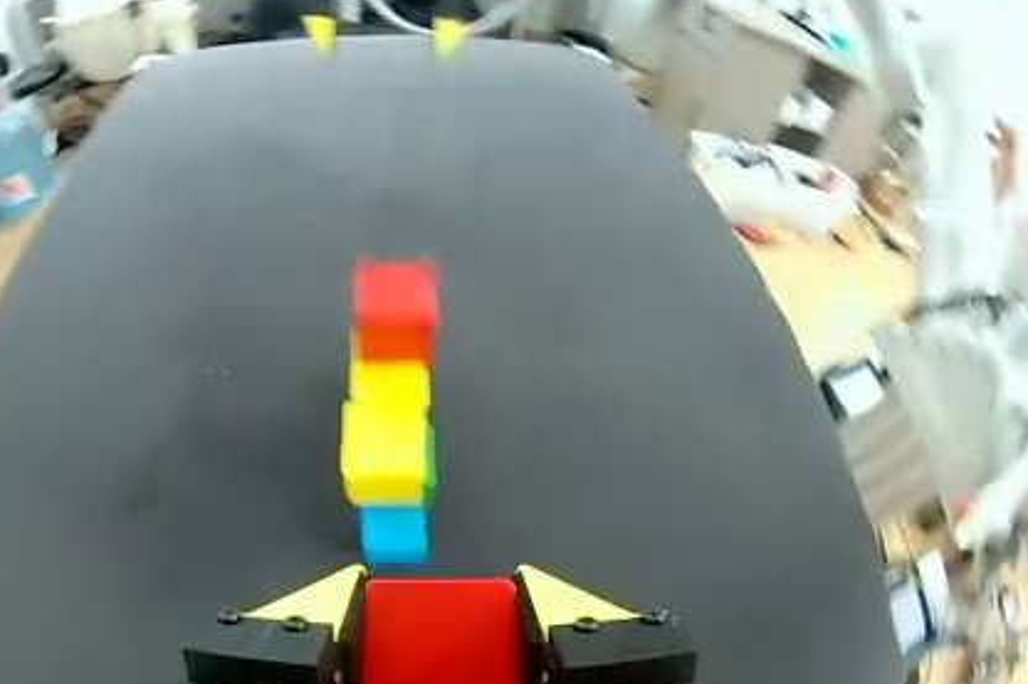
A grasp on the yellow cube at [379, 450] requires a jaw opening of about 3.2 centimetres.
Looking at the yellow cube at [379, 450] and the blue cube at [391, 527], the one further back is the blue cube.
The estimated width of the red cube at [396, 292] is 3.2 centimetres.
